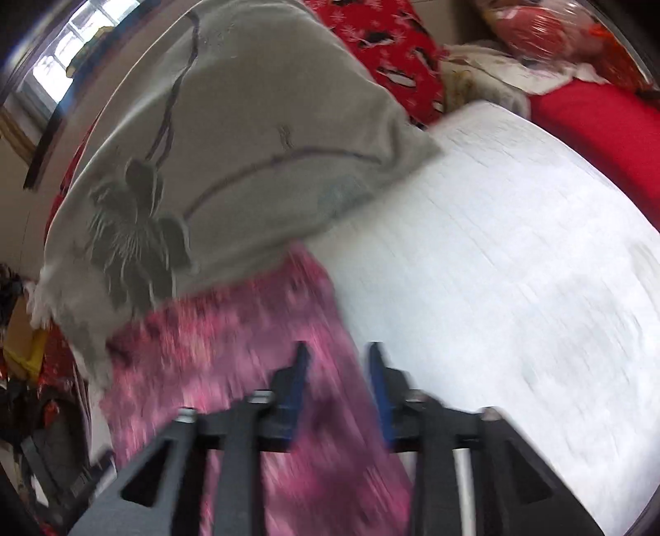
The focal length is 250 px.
[request] Guess how far the point at 234,123 is from the lens. I need it in cm.
[reply] Depth: 15.8 cm.
[request] What distance is the quilt at 516,268 from the camera at in cm?
[reply] 14.1 cm from the camera.
[request] depth from camera for the point at 412,200
I need it in cm.
[reply] Somewhere near 20.6 cm.
[request] Depth reading at the point at 379,229 in cm?
[reply] Close to 20.8 cm.
[request] Any idea how far the quilt at 516,268 is from the point at 251,295 in cm?
[reply] roughly 20.6 cm
[request] What is the true 3D distance from the point at 283,162 to the point at 307,275 in cm?
[reply] I get 9.4 cm.
